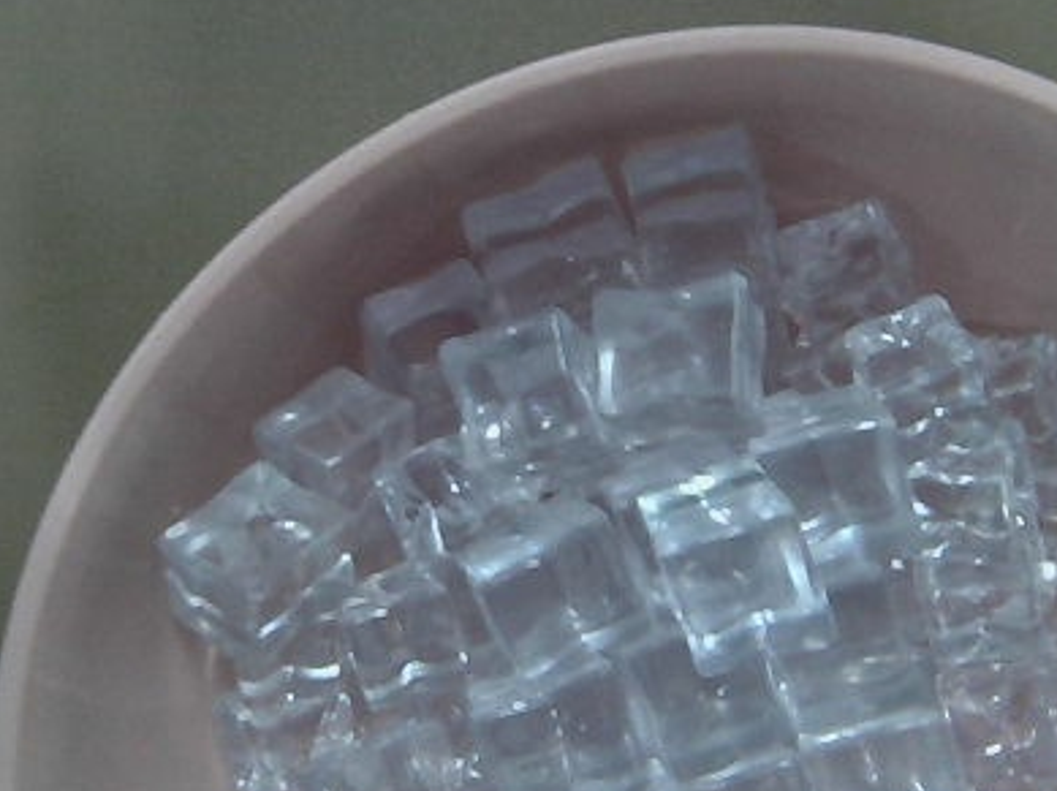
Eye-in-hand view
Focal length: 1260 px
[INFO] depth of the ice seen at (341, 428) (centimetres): 22
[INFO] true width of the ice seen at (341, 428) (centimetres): 2
